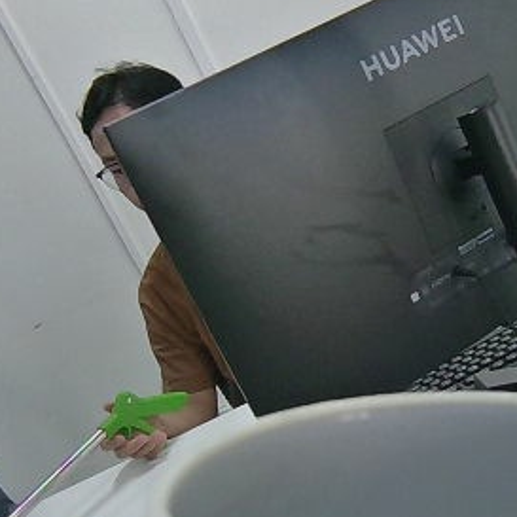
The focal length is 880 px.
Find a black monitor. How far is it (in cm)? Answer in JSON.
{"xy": [332, 235], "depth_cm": 75.3}
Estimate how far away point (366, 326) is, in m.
0.786
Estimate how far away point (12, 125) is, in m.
2.424
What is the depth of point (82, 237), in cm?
253.8
